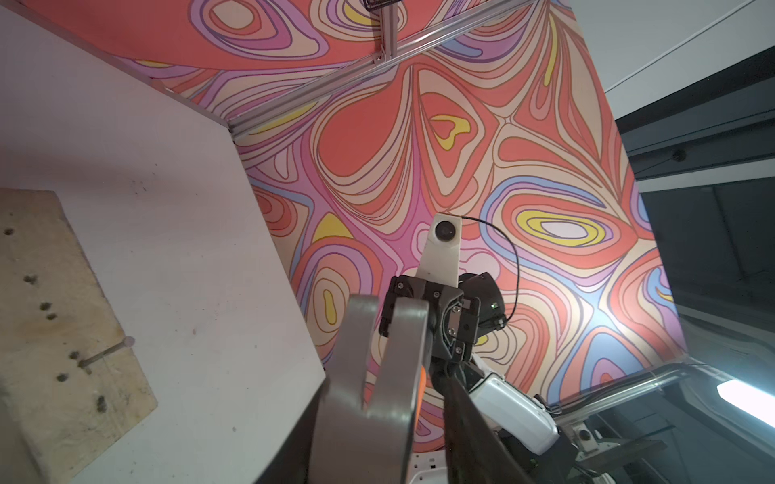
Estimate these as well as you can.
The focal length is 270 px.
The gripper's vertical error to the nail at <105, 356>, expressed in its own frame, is 9.7 cm down.
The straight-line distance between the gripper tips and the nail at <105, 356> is 27.5 cm.
